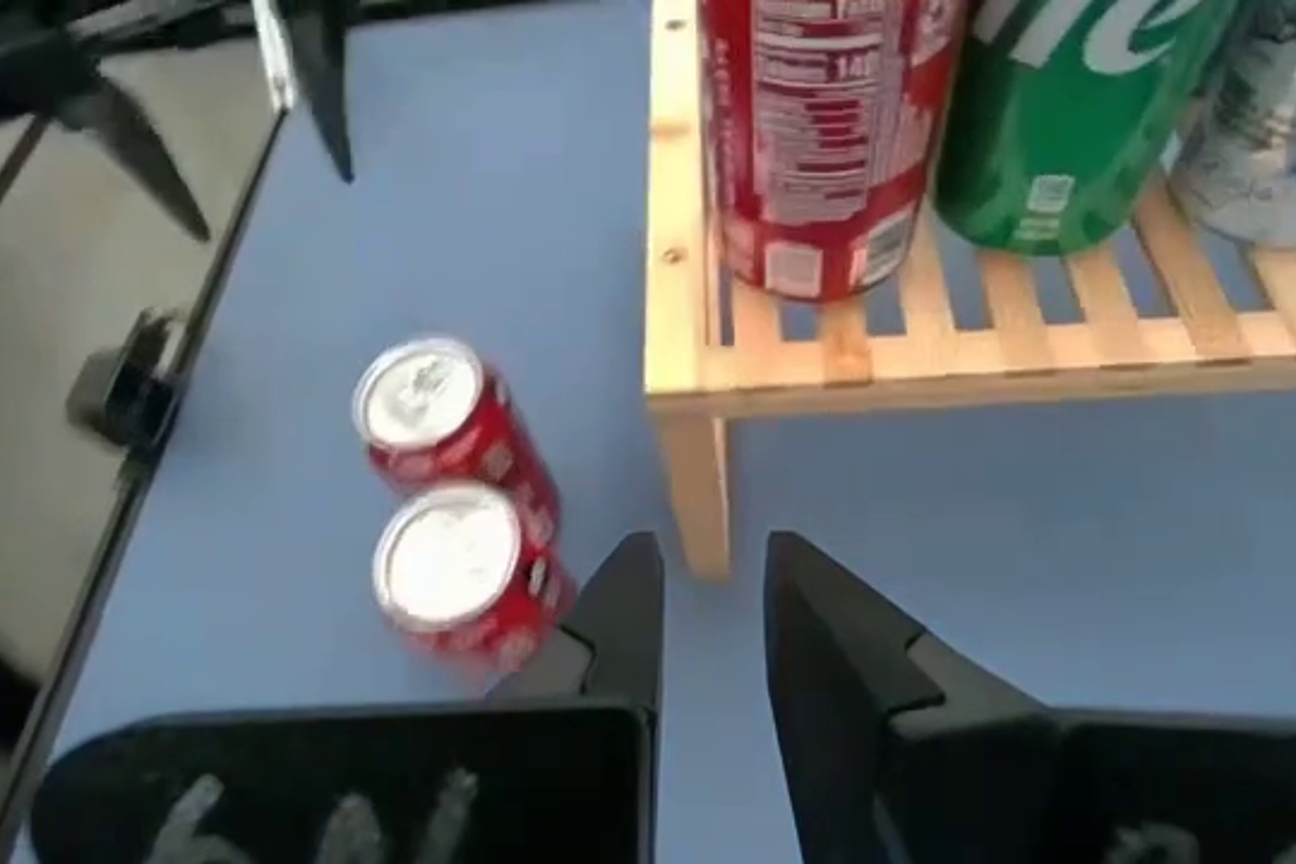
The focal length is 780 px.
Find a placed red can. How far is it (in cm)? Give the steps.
Position in the image: (471, 579)
Edges: (420, 642), (522, 509)
Size in pixels = √((522 − 420)² + (642 − 509)²) = 168 px
Physical size ≈ 5.5 cm
Distance = focal length × physical size / size in pixels = 780 × 5.5 / 168 = 25.5 cm
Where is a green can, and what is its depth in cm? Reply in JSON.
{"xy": [1083, 68], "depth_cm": 18.7}
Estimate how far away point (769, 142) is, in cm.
20.2
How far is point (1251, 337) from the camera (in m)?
0.23
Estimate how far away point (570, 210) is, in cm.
53.8
